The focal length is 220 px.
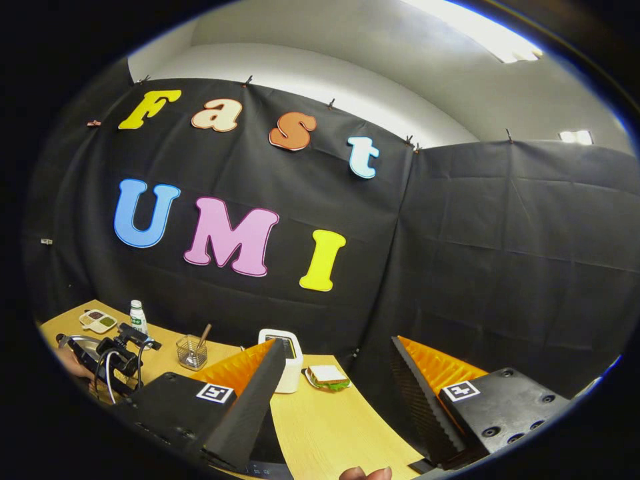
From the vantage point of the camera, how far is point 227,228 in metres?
0.860

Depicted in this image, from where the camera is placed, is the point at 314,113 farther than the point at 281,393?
Yes

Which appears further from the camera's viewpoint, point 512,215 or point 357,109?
point 357,109

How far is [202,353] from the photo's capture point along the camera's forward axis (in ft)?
1.751

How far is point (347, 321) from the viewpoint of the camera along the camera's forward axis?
1.040 m

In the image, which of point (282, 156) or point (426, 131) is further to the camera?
point (426, 131)

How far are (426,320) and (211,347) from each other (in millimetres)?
926

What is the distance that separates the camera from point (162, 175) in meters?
0.738

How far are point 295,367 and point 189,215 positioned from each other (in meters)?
0.783

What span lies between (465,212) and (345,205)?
58.9 cm

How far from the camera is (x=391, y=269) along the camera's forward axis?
107.0 centimetres

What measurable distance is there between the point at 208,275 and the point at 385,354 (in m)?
0.952

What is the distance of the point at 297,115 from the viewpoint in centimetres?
95.8

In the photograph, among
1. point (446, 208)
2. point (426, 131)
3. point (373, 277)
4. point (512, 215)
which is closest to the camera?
point (512, 215)

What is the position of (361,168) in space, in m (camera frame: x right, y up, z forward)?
(0.208, 0.425, 1.044)

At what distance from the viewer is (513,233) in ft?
1.981

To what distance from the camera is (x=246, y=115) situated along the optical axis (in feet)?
2.812

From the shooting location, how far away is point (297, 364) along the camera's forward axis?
1.550 ft

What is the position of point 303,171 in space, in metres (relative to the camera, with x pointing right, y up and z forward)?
(-0.084, 0.369, 0.963)

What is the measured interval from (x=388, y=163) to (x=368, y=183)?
8.78 inches

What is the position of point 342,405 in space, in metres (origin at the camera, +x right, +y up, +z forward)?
(0.050, -0.530, 0.433)

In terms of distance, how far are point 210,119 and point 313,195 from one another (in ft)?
2.327

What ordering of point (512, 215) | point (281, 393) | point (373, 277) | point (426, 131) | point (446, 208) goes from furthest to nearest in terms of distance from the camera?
point (426, 131) > point (373, 277) > point (446, 208) > point (512, 215) > point (281, 393)
